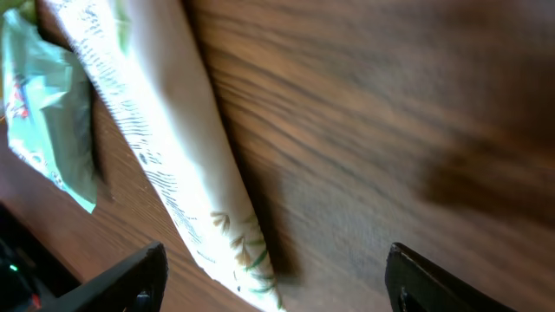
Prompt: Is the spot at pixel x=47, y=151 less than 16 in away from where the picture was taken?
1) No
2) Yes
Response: 2

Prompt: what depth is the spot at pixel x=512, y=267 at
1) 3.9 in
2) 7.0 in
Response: 1

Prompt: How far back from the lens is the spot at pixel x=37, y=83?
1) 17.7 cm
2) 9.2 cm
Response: 1

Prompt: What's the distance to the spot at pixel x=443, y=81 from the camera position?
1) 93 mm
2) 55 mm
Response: 1

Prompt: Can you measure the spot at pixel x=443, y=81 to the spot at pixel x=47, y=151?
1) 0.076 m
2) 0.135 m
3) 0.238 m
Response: 3

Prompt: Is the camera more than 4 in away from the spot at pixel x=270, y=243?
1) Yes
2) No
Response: 1

